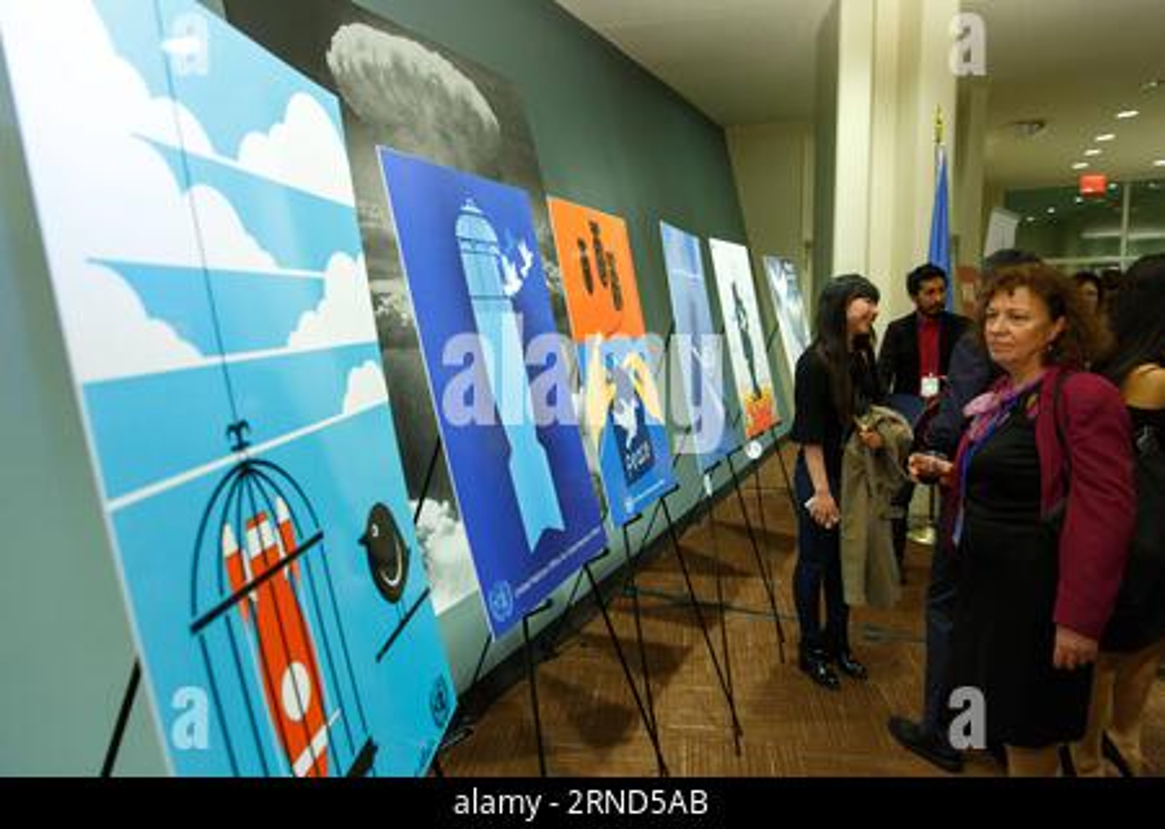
Operator: Is the dark trousers @ (x=819, y=573) farther from the camera than the lighthouse poster @ (x=495, y=382), or is it the other way around? Answer in JSON.
Robot: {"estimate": "dark trousers"}
Operator: Do you know how wide the black shoe @ (x=928, y=744) is (m)? Answer in JSON.
Robot: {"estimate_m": 0.08}
Operator: real length of the woman with long dark hair @ (x=819, y=467) (m)? Answer in JSON.
Robot: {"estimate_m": 1.38}
Operator: How long is the orange poster with figures @ (x=612, y=361) in actual size (m)? Answer in JSON.
Robot: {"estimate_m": 0.98}
Operator: Length of the straight line joining the black shoe @ (x=928, y=744) and the dark trousers @ (x=819, y=573) (m)? Answer in JSON.
Robot: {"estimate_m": 0.65}
